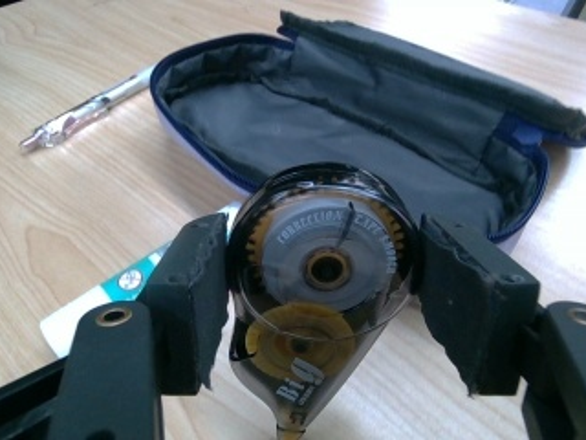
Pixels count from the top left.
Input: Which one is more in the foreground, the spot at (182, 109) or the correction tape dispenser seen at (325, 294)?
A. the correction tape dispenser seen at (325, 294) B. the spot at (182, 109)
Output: A.
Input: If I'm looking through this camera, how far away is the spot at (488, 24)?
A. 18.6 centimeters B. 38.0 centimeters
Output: B.
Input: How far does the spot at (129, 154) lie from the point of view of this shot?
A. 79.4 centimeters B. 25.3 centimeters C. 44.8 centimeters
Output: B.
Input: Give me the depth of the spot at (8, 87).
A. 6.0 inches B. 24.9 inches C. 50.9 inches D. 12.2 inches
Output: D.
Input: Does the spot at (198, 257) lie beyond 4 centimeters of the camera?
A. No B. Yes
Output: B.
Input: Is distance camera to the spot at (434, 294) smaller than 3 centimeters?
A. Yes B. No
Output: B.
